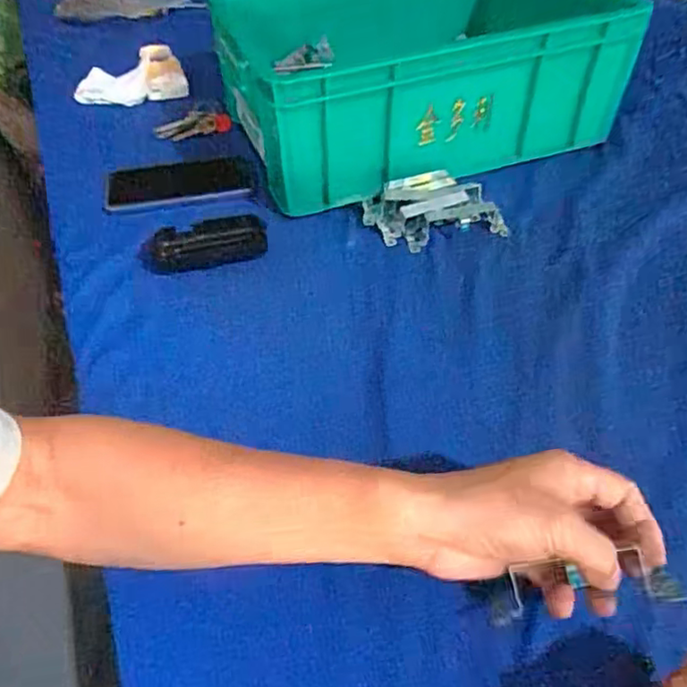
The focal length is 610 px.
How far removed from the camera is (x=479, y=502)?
12.63 inches

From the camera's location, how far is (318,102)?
58.1cm

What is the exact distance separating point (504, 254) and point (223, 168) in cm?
33.1

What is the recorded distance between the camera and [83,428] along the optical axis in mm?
347

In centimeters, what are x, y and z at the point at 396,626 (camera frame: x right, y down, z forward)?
(3.4, 18.3, 38.1)

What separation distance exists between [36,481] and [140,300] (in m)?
0.31

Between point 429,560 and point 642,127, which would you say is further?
point 642,127

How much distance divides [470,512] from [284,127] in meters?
0.44

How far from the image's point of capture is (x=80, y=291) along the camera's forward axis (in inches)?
23.73

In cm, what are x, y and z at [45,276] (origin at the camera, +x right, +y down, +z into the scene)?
(-70.8, -15.6, 143.7)

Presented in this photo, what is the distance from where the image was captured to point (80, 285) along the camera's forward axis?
0.60 meters

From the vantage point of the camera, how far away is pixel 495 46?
59.9 centimetres

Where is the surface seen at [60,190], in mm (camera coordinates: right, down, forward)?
(-319, -170, 691)

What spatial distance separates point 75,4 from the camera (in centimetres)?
104.6

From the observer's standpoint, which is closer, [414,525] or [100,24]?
[414,525]

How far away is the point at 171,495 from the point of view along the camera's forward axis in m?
0.33

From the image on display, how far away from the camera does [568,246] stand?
64.4 centimetres

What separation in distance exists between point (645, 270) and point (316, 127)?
35.3 cm

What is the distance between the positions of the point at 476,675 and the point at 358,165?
501mm

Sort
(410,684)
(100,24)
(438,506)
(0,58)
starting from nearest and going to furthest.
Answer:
1. (438,506)
2. (410,684)
3. (100,24)
4. (0,58)

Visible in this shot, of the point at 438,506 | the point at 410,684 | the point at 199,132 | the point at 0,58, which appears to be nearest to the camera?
the point at 438,506

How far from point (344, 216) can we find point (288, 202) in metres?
0.08

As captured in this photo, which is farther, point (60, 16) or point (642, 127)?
point (60, 16)
